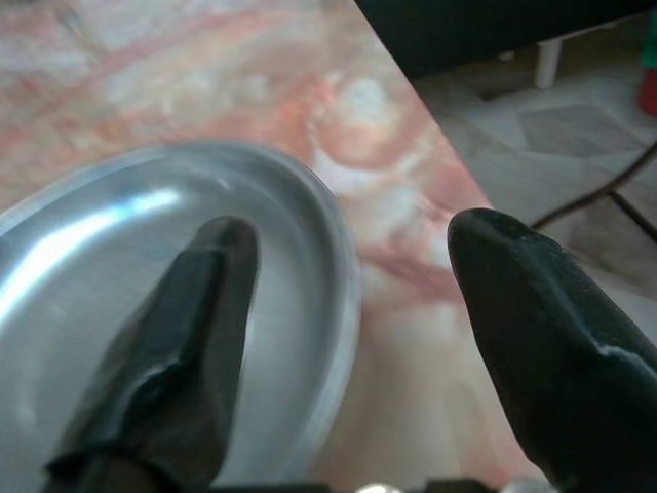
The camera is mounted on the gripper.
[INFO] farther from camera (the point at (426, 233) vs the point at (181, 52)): point at (181, 52)
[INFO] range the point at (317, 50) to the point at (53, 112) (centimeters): 24.2
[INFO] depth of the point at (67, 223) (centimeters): 19.0
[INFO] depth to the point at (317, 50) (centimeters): 30.2
